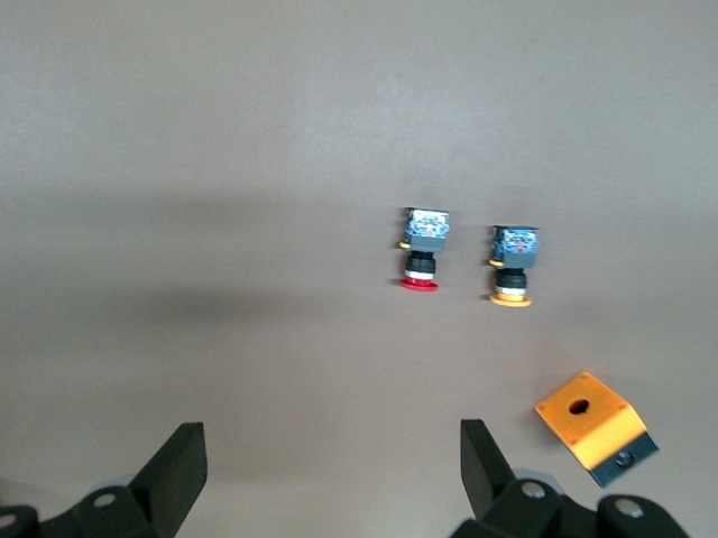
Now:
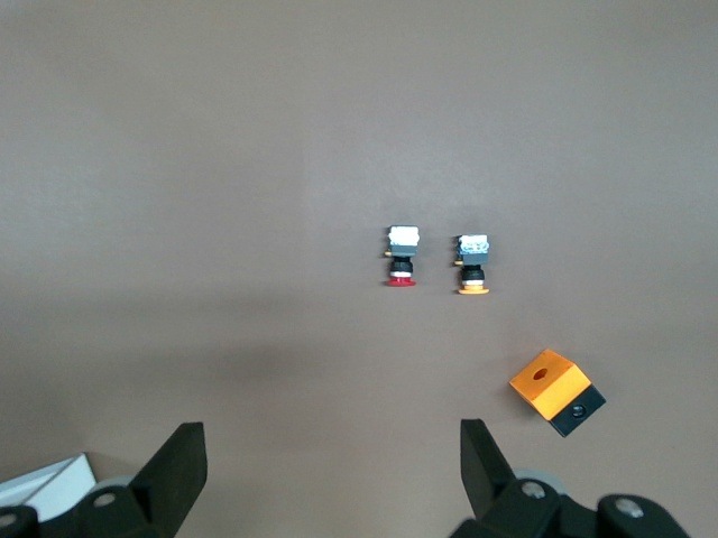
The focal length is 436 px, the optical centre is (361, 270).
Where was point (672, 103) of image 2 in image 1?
out of view
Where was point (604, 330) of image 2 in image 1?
[656, 351]
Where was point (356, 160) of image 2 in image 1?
[370, 110]
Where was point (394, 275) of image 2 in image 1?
[410, 275]
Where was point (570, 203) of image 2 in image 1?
[645, 192]
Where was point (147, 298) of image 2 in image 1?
[68, 284]
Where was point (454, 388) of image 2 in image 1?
[469, 412]
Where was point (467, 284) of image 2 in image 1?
[503, 291]
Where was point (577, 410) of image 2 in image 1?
[623, 458]
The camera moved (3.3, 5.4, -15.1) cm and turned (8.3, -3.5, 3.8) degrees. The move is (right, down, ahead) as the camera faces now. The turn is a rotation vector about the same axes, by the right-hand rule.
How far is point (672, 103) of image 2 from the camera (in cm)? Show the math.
Match in image 1: out of view, so can't triangulate
Depth ≈ 57.2 cm
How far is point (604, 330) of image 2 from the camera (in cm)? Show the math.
Match in image 1: (656, 351)
Lens distortion: small
With the camera's turn undone = (656, 351) rotated by (-8.3, 3.5, -3.8) degrees = (716, 401)
Disparity in x = 716 − 604 = 112 px
Pixels from centre = 716 − 361 = 355 px
Depth = (focal length × move right − pixels from centre × move ahead) ÷ disparity = (436 × 3.3 − 355 × (-15.1)) ÷ 112 = (1438.8 − (-5360.5)) ÷ 112 = 6799.3 ÷ 112 = 60.7 cm
